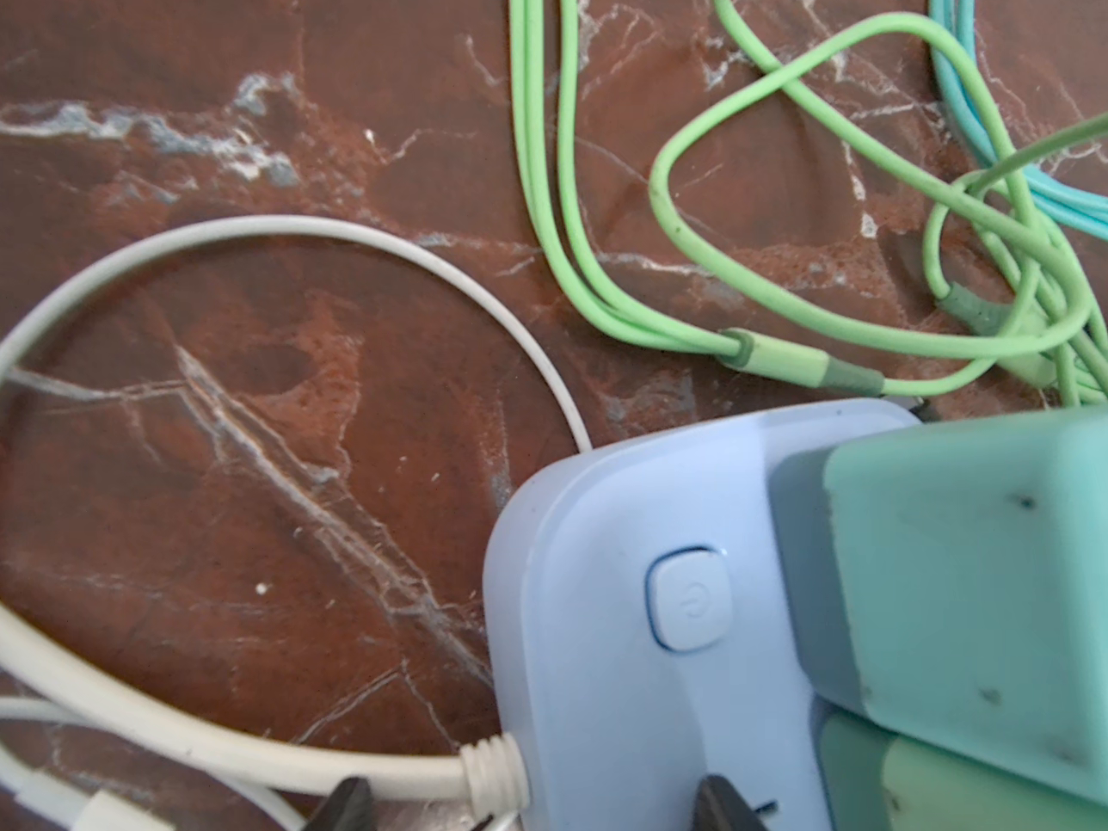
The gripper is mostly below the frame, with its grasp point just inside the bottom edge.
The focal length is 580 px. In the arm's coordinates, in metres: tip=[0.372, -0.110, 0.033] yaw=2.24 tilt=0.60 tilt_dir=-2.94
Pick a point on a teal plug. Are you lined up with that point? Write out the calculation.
Teal plug: pixel (1027, 586)
Going straight down, the gripper lands at: (529, 817)
Error right in the picture: about 0.044 m
Error up in the picture: about 0.038 m
Picture right, in the arm's axes = (cos(yaw), sin(yaw)) = (cos(2.24), sin(2.24)) = (-0.620, 0.784)
Picture up, in the arm's axes = (-sin(yaw), cos(yaw)) = (-0.784, -0.620)
Move = error right * picture right + error up * picture up = 0.044 * (-0.620, 0.784) + 0.038 * (-0.784, -0.620) = (-0.057, 0.011) m
Target = tip + move = (0.372, -0.110) + (-0.057, 0.011) = (0.315, -0.099) m
Distance to move = sqrt((-0.057)^2 + 0.011^2) = 0.058 m
Lined up (within 0.02 m)? 0.058 >= 0.02, so no
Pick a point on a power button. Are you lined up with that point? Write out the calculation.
Power button: pixel (688, 586)
Going straight down, the gripper lands at: (529, 817)
Error right in the picture: about 0.024 m
Error up in the picture: about 0.035 m
Picture right, in the arm's axes = (cos(yaw), sin(yaw)) = (cos(2.24), sin(2.24)) = (-0.620, 0.784)
Picture up, in the arm's axes = (-sin(yaw), cos(yaw)) = (-0.784, -0.620)
Move = error right * picture right + error up * picture up = 0.024 * (-0.620, 0.784) + 0.035 * (-0.784, -0.620) = (-0.042, -0.003) m
Target = tip + move = (0.372, -0.110) + (-0.042, -0.003) = (0.330, -0.113) m
Distance to move = sqrt((-0.042)^2 + (-0.003)^2) = 0.042 m
Lined up (within 0.02 m)? 0.042 >= 0.02, so no
